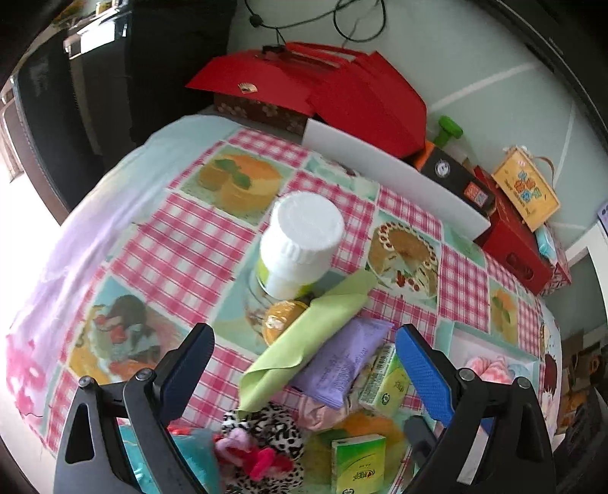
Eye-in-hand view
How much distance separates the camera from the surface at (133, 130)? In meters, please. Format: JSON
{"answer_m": 0.425}
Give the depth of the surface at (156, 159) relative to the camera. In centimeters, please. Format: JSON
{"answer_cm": 26.7}
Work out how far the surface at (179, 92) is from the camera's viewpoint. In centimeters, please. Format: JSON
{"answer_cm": 38.7}
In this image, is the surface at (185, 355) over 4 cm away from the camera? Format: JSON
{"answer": true}
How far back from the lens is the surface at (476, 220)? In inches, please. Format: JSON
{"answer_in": 14.2}
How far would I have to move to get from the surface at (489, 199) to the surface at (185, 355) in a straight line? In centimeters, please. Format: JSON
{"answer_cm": 51.6}
